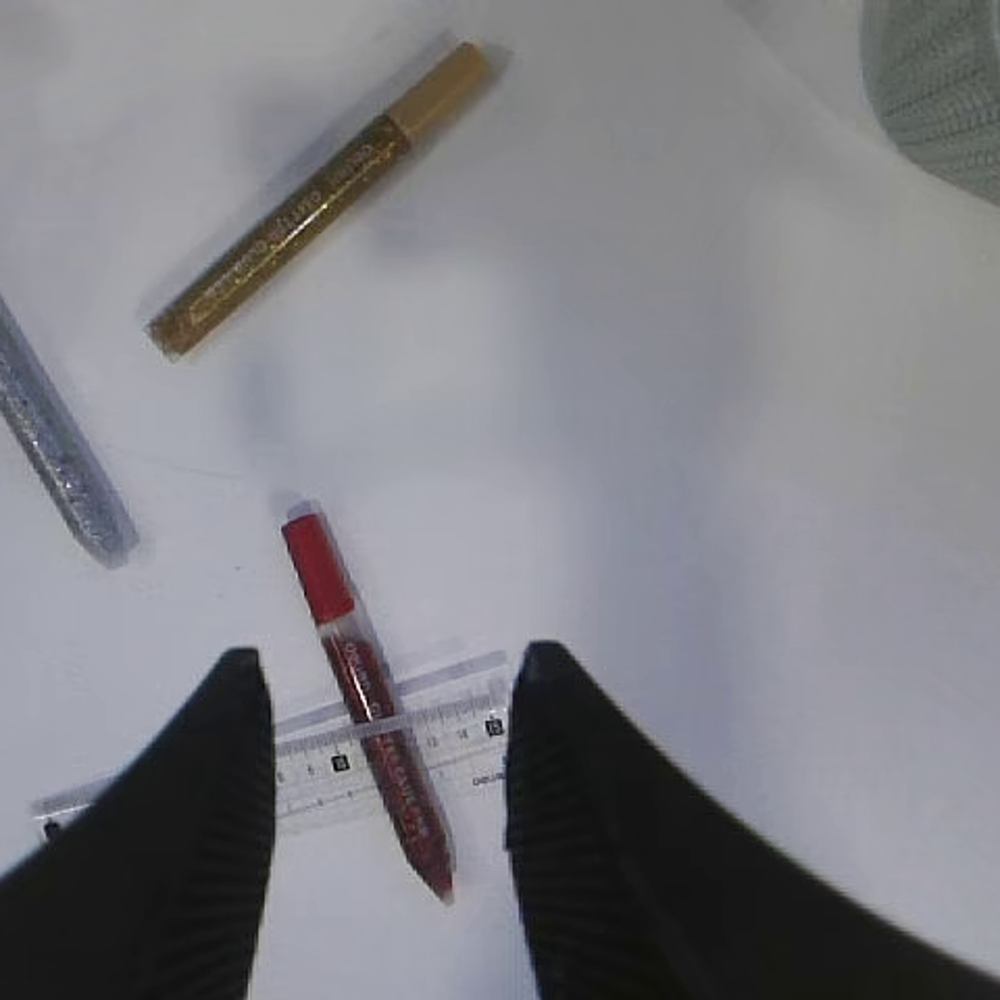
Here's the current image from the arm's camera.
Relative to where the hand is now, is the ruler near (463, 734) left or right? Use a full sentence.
Relative to the end effector, the ruler near (463, 734) falls on the right.
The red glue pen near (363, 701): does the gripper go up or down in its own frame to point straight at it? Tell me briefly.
It's down in the gripper's frame.
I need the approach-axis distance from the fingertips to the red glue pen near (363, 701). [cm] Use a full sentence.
Along the tool axis, the red glue pen near (363, 701) sits beyond the tool tip by 16.1 centimetres.
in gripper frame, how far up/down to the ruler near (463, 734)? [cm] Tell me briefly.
Move 13.6 centimetres down.
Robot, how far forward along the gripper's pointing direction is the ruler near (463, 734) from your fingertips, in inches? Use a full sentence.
The remaining forward travel before the fingers are even with the ruler near (463, 734) is 6.1 inches.
